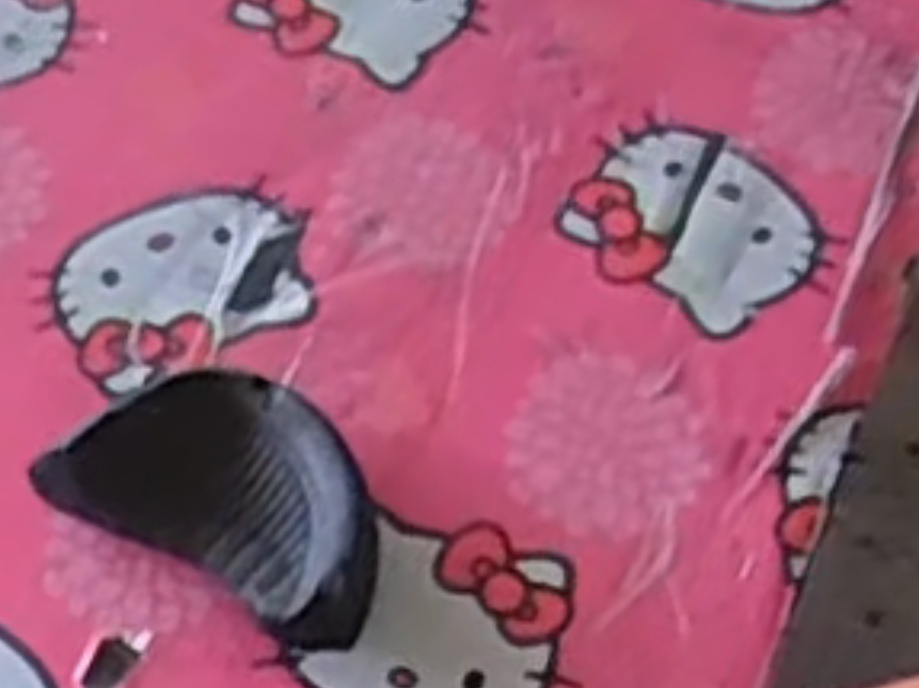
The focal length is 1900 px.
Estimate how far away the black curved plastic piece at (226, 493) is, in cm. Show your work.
Edge pixels: (43, 453), (356, 642)
Actual size ~ 10.9 cm
Size in pixels = sqrt((356 - 43)**2 + (642 - 453)**2) = 366 px
Distance from the camera = focal length * actual size / size in pixels = 1900 * 10.9 / 366 = 56.6 cm
